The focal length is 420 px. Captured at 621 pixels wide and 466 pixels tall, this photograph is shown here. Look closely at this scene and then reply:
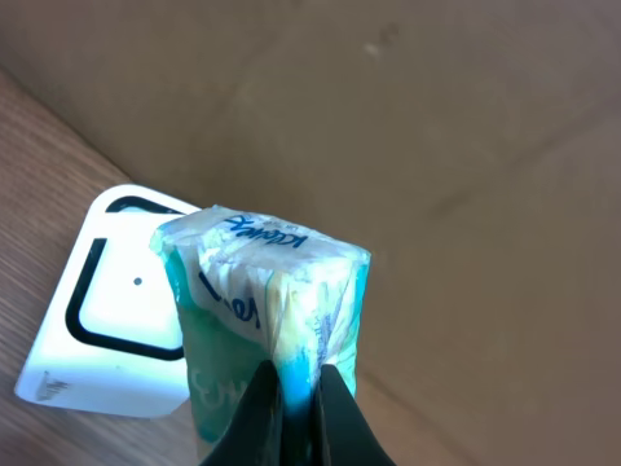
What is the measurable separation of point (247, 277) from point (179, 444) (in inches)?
9.21

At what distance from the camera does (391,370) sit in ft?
1.268

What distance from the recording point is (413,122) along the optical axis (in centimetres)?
23.4

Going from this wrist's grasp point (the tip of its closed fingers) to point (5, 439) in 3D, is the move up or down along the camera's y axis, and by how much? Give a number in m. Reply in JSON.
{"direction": "down", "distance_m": 0.079}

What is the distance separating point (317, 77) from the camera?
0.790 feet

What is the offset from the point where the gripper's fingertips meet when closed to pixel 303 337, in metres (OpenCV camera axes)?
(-0.001, -0.014, -0.011)

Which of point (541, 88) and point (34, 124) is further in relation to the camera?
point (34, 124)

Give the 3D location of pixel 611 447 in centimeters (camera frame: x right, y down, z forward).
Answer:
(23.9, 17.0, 33.0)

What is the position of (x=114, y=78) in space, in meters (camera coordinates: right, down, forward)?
(-0.144, -0.114, 0.307)

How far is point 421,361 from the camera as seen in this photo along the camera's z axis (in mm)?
361

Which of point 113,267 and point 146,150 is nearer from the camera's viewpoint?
point 113,267

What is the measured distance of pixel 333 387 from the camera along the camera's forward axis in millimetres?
79

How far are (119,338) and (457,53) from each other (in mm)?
226

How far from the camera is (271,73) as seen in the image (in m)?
0.252

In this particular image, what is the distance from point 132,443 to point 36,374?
0.081m

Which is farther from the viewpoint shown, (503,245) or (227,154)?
(227,154)

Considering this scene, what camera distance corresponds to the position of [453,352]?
1.107 feet

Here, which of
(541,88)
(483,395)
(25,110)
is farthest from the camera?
(483,395)

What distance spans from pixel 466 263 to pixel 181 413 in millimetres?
217

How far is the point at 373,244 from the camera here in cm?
30.1

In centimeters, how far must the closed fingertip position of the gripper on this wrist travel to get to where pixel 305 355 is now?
1.6

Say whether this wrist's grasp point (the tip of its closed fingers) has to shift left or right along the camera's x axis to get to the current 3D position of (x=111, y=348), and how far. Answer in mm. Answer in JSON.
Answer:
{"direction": "left", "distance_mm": 104}

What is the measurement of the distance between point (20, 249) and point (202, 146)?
0.454ft

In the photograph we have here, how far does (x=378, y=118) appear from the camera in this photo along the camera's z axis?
24.1 centimetres

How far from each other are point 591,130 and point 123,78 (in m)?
0.298

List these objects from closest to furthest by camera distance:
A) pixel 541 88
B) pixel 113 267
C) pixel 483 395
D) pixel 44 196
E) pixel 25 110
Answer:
pixel 541 88
pixel 113 267
pixel 44 196
pixel 25 110
pixel 483 395

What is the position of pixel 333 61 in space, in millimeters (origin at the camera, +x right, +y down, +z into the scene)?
(13, -95, 231)
